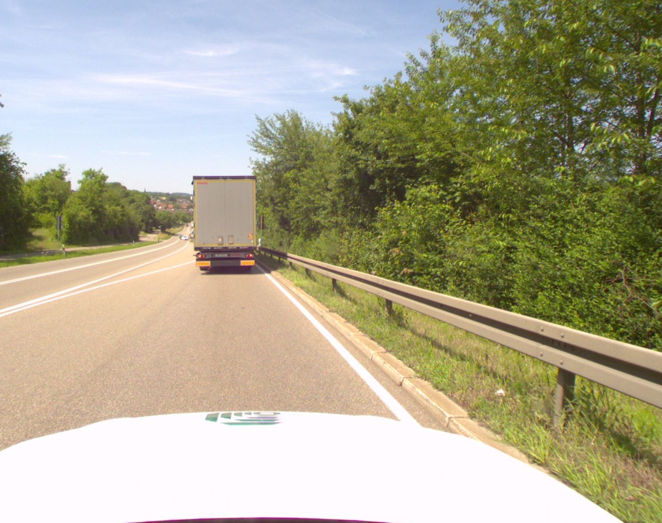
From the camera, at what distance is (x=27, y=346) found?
584 centimetres

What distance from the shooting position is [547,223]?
771cm

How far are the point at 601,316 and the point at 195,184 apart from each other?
14536mm

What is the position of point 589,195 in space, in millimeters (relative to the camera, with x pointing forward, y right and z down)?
(7409, 3516, -949)

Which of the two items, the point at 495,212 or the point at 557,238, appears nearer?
the point at 557,238

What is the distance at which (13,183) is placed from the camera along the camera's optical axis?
119 feet

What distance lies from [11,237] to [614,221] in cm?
4939

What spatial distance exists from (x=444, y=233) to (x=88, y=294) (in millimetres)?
8933

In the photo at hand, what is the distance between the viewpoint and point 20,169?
123 feet

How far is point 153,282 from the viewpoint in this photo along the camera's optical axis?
47.9 ft

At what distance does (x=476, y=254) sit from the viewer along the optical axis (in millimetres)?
9236

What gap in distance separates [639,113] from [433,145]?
4.61 meters

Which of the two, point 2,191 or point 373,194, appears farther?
point 2,191

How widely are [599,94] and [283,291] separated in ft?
26.3

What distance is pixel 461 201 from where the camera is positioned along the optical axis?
1150 centimetres

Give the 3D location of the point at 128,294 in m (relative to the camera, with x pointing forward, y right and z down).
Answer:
(11.55, -5.40, 0.89)

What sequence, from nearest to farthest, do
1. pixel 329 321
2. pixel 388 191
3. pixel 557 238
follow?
1. pixel 557 238
2. pixel 329 321
3. pixel 388 191

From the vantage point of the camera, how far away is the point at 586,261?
24.7ft

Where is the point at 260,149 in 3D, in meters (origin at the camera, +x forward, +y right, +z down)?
(32.49, -5.19, -7.92)

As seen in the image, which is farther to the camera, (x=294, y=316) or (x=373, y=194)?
(x=373, y=194)

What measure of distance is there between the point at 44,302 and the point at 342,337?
7.33m

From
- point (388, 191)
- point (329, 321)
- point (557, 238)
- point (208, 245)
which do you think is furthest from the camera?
point (208, 245)

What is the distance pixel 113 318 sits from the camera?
8.13 m
